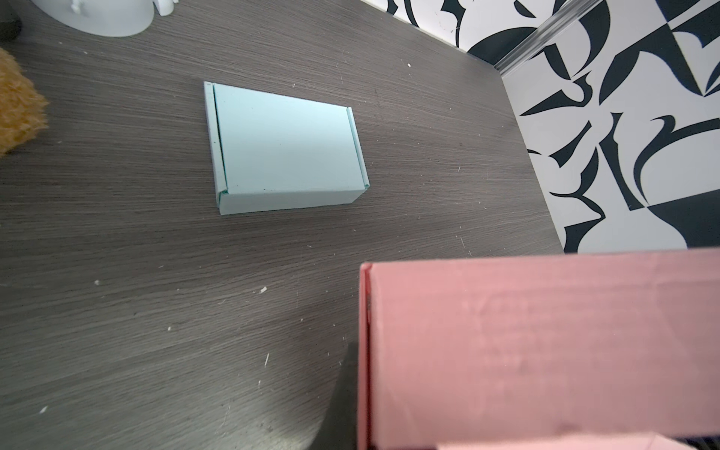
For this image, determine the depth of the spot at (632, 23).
554 mm
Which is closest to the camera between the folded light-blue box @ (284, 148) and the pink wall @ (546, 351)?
The pink wall
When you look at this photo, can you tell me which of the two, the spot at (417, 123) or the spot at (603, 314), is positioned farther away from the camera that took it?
The spot at (417, 123)
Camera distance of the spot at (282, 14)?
352 mm
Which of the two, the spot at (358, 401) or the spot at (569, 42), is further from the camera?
The spot at (569, 42)
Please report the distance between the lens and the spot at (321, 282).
274 mm
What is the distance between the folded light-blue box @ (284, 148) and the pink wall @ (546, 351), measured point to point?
245 mm
